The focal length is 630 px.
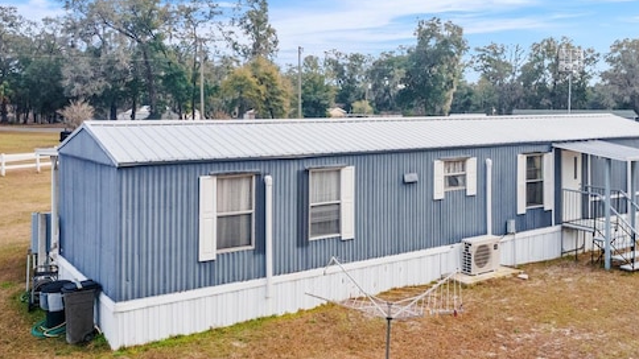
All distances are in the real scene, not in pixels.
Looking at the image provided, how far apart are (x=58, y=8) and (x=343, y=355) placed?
5894 centimetres

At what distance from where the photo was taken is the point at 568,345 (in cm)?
848

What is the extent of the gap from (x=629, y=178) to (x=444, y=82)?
55.1 meters

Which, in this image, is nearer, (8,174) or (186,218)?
(186,218)

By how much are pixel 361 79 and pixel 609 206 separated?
217 feet

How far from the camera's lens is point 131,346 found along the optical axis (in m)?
8.34

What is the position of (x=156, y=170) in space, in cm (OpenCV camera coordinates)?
(-215, -11, 846)

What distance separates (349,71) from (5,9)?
3857 cm

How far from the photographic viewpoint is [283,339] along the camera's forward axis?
865 cm

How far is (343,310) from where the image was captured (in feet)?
32.6

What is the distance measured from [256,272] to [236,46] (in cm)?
5376

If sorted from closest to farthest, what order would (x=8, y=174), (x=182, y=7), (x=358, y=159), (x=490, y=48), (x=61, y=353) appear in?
(x=61, y=353) < (x=358, y=159) < (x=8, y=174) < (x=182, y=7) < (x=490, y=48)

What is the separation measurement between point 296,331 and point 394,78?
64.3 metres

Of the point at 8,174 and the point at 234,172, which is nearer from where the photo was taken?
the point at 234,172

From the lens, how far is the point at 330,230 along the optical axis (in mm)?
10162

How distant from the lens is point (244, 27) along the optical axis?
61.4 m

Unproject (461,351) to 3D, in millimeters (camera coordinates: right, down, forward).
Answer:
(1882, 2284, 8244)

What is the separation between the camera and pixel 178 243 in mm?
8645

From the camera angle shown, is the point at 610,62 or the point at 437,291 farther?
the point at 610,62

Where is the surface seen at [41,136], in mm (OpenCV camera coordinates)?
(-19853, -3051, 46164)

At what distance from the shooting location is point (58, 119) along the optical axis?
201ft

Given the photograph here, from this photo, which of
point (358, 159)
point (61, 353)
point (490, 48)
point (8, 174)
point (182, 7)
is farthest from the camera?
point (490, 48)

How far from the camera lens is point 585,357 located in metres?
8.05
